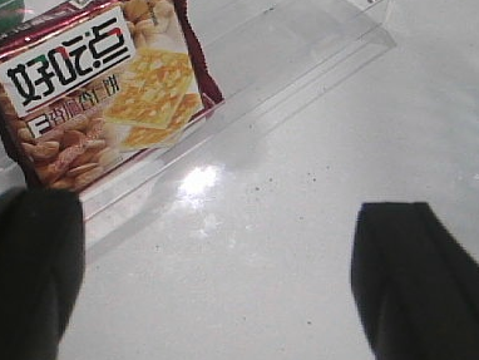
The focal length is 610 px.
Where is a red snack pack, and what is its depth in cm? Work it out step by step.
Pixel: (98, 82)
Endpoints: (0, 133), (193, 34)
Size in pixels = sqrt((193 - 0)^2 + (133 - 34)^2) = 217 px
Actual size: about 13.5 cm
Distance from the camera = focal length * actual size / size in pixels = 610 * 13.5 / 217 = 37.9 cm
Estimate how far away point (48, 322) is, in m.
0.090
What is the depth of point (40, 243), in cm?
9.6
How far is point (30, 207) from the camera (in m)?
0.107
